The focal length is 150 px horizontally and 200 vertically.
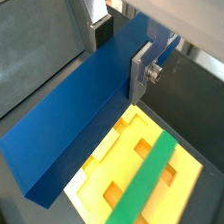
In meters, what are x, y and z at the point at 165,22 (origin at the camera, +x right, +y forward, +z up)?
(0.025, 0.069, 0.031)

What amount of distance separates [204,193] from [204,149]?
0.081 metres

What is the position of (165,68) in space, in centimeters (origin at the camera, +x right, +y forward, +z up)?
(13.1, 36.6, 7.9)

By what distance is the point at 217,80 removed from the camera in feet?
0.992

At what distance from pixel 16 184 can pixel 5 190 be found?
0.084 feet

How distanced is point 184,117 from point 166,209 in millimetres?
184

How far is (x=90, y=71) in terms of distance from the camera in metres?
0.137

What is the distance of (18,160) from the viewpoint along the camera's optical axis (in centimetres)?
10.1

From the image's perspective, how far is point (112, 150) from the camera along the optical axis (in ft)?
1.146

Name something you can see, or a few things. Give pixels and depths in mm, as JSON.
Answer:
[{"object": "green bar", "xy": [144, 180], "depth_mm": 286}, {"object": "yellow board", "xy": [94, 168], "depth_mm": 332}]

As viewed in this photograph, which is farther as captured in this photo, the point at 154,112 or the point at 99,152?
the point at 154,112

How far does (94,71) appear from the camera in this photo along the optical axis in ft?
0.450

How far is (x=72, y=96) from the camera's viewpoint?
12.4cm

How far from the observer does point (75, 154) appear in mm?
119

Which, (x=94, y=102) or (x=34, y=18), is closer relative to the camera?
(x=94, y=102)

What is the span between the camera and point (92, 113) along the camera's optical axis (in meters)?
0.117

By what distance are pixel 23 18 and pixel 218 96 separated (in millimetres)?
548
